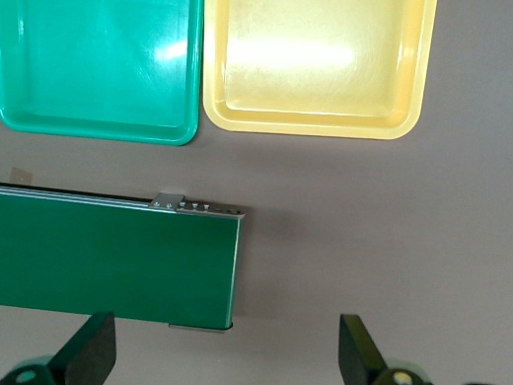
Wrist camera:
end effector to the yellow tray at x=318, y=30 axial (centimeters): 33
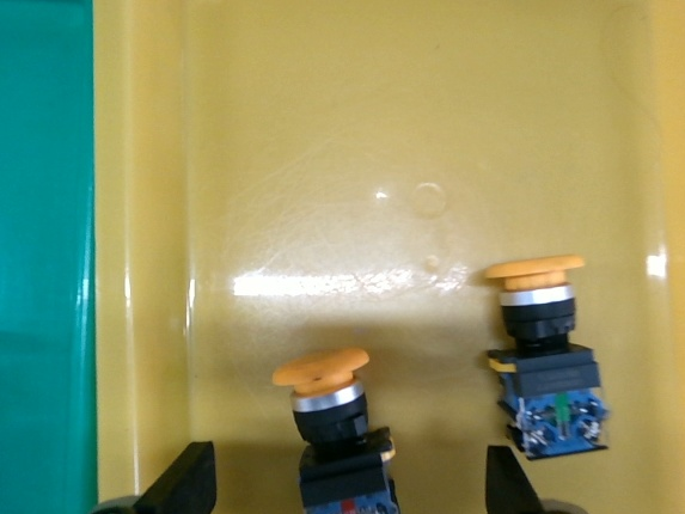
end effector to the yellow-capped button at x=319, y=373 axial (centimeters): 2
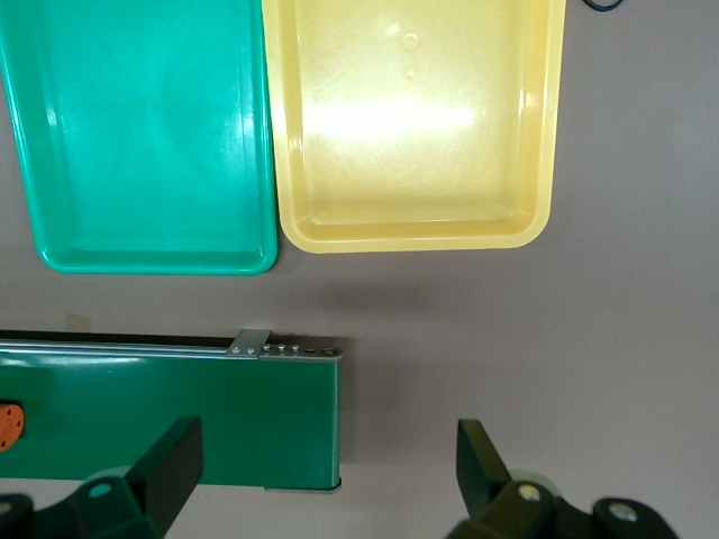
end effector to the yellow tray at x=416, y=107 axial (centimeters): 29
